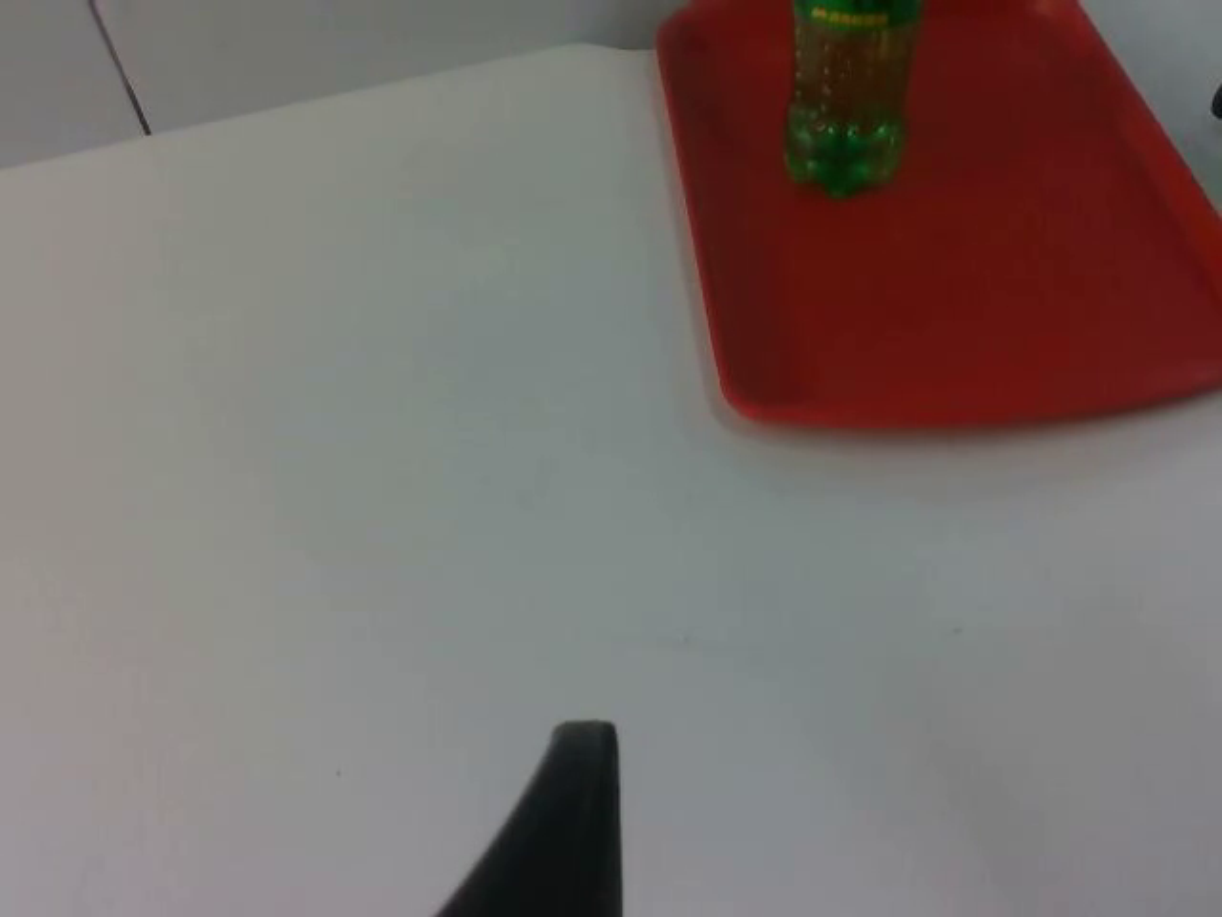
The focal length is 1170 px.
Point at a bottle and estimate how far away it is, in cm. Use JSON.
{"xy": [854, 42], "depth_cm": 55.6}
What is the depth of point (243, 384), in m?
0.566
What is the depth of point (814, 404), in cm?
52.3
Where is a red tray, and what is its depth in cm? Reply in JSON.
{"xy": [1028, 277], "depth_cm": 57.4}
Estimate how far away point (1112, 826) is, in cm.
40.1
